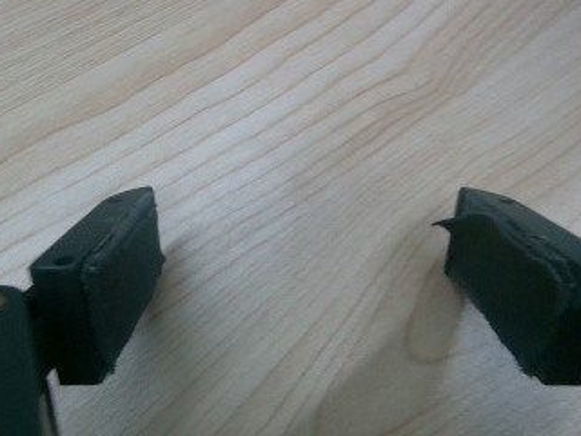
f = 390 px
distance from the surface at x=465, y=88 to the surface at x=403, y=371 is roughly 9.3 centimetres
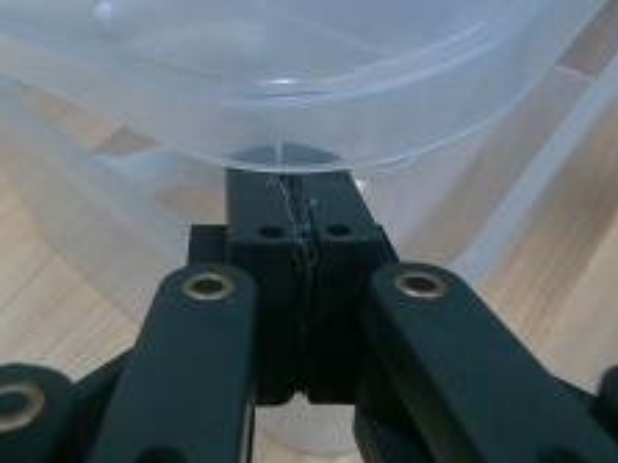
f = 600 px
distance from the surface at x=522, y=325 to the surface at x=167, y=364 is roughly 18.9 centimetres
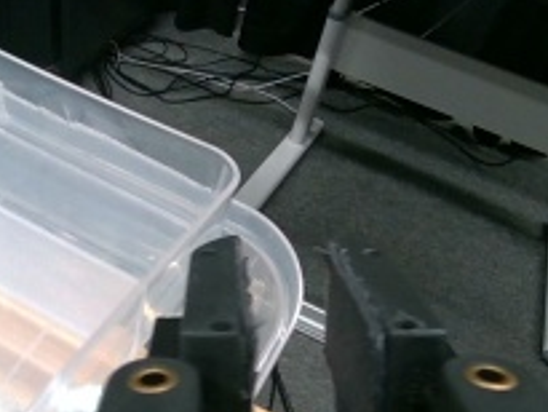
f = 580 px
distance from the surface at x=421, y=391 to the surface at x=463, y=244 is roughly 151.4 centimetres
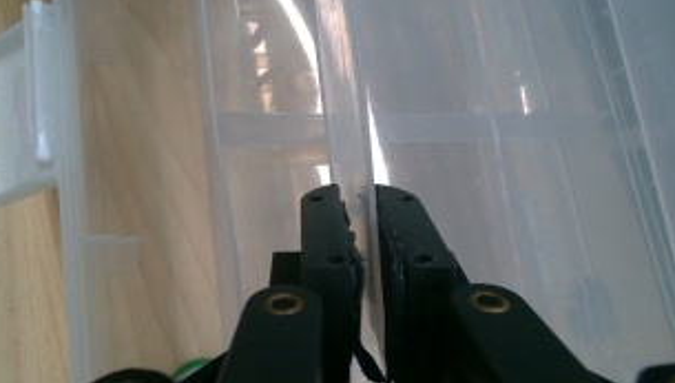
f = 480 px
distance from the surface at x=18, y=282 to the surface at x=34, y=173 is roughly 9.3 centimetres
